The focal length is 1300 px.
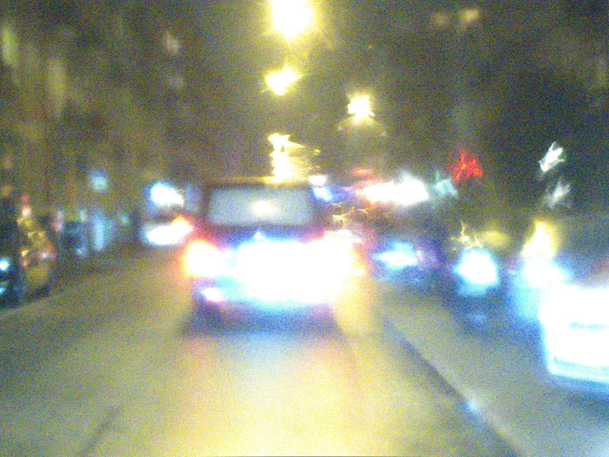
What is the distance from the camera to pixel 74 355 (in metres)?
13.8

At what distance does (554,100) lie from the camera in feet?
149

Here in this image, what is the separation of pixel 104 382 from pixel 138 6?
59.6 meters

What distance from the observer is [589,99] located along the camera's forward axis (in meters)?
45.1

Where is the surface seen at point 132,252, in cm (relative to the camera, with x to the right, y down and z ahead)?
(-706, 98, 5349)

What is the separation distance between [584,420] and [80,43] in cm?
4077

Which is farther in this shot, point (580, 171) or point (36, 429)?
point (580, 171)

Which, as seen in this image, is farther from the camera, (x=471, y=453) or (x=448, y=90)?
(x=448, y=90)

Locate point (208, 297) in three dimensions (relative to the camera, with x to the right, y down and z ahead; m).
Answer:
(-1.23, 0.88, 16.73)

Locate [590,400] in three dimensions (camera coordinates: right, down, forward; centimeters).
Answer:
(211, 125, 960)

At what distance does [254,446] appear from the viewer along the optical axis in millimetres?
8513

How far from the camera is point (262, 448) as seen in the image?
27.7 ft

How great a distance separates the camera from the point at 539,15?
62152mm

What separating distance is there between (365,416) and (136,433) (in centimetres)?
190

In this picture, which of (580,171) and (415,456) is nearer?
(415,456)

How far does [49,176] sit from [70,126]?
8.52 ft

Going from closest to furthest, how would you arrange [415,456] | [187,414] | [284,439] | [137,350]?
[415,456]
[284,439]
[187,414]
[137,350]

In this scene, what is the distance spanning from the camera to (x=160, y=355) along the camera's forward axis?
13.5m

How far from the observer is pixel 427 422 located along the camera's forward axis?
9.42m

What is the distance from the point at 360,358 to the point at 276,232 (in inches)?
136

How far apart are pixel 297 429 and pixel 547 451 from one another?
1.77m

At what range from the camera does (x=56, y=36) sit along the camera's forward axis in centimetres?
4495

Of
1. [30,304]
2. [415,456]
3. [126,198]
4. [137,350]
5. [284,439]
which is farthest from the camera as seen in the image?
[126,198]
